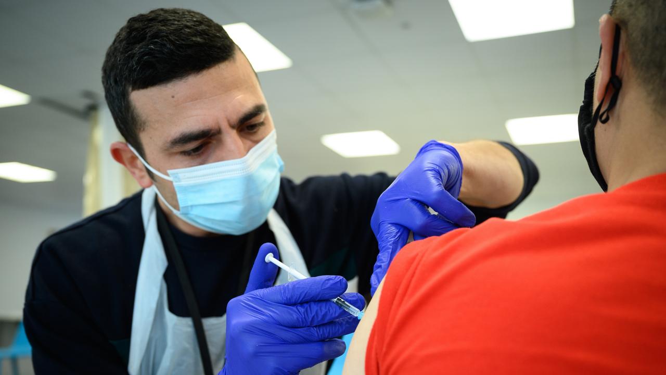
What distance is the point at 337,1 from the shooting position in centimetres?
330

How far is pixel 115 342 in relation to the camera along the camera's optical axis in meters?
1.28

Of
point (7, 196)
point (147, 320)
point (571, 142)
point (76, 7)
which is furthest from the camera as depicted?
point (7, 196)

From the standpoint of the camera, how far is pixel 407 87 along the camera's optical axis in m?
4.76

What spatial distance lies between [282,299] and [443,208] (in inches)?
13.9

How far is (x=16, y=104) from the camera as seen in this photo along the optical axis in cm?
488

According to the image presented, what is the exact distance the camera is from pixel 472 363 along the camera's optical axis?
0.51 metres

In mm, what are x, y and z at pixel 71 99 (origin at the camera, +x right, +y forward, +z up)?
(-2617, 4926, 878)

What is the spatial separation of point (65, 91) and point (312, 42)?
255 cm

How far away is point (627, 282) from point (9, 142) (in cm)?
704

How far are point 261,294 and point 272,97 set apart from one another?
4.20 m

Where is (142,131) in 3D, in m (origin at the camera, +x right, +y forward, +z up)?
(-0.51, 1.31, 0.15)

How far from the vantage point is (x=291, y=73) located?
444 centimetres

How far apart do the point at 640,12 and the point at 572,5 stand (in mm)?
3101

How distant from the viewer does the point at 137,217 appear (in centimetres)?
144

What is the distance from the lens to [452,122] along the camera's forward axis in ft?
18.7

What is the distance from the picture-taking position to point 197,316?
1269mm

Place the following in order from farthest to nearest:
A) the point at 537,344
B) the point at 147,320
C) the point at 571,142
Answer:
the point at 571,142, the point at 147,320, the point at 537,344

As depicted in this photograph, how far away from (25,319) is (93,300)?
167 millimetres

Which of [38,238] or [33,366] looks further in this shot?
[38,238]

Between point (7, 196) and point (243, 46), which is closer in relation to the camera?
point (243, 46)

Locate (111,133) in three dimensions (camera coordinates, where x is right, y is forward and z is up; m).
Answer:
(-2.35, 5.20, 0.57)

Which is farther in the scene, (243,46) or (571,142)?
(571,142)
